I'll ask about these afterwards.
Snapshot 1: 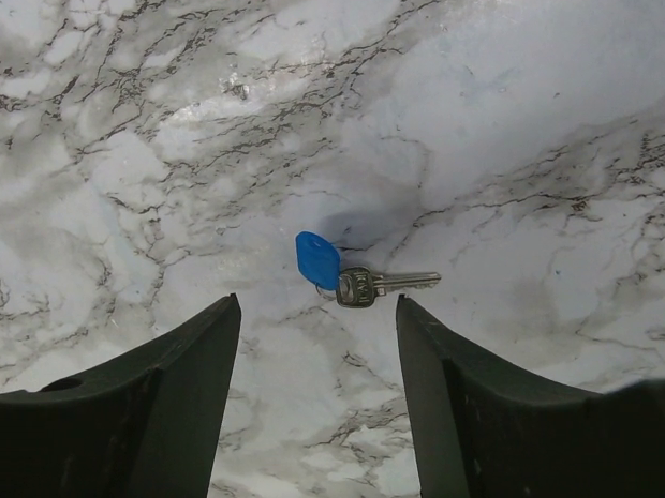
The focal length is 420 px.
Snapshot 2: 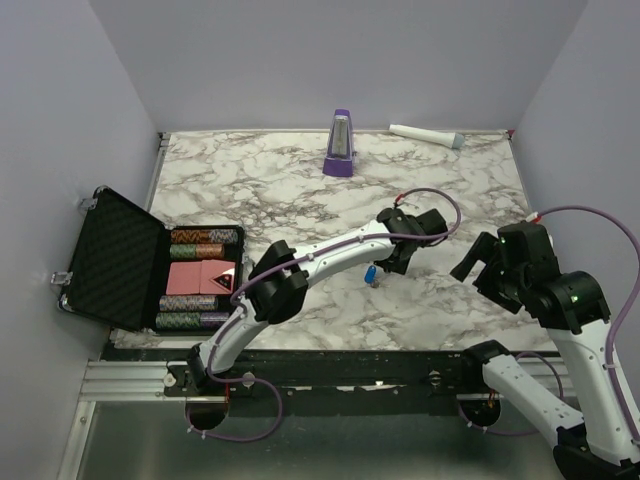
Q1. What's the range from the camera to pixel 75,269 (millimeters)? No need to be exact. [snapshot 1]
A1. 246 millimeters

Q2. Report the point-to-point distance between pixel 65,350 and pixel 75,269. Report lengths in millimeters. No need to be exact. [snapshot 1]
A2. 67 millimeters

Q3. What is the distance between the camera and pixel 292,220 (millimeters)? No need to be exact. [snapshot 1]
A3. 210 millimeters

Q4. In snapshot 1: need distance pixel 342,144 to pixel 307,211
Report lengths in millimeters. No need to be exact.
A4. 37 millimeters

